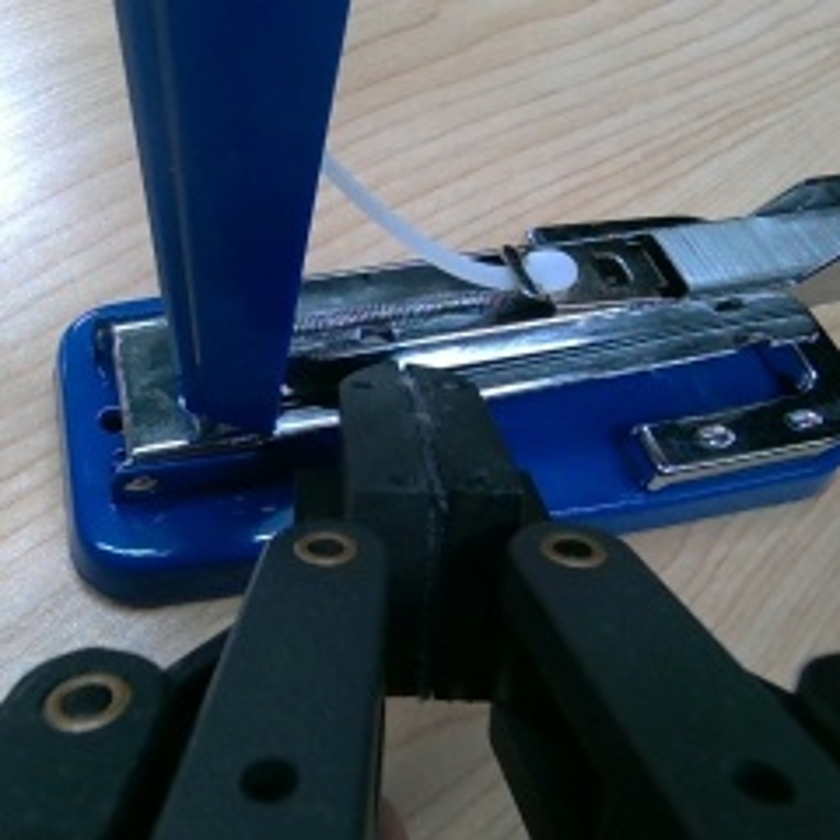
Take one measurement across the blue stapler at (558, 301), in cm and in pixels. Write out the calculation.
Real size: about 11.6 cm
Opposite edges: (124, 301), (824, 301)
Apparent size = 824 - 124 = 700 px
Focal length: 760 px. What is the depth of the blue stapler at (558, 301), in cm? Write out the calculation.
Distance from the camera = focal length * real size / apparent size = 760 * 11.6 / 700 = 12.6 cm
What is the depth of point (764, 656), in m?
0.112
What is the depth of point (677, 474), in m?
0.116
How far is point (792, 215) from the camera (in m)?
0.121
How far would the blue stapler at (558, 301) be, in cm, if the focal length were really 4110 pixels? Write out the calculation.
Distance from the camera = focal length * real size / apparent size = 4110 * 11.6 / 700 = 68.1 cm
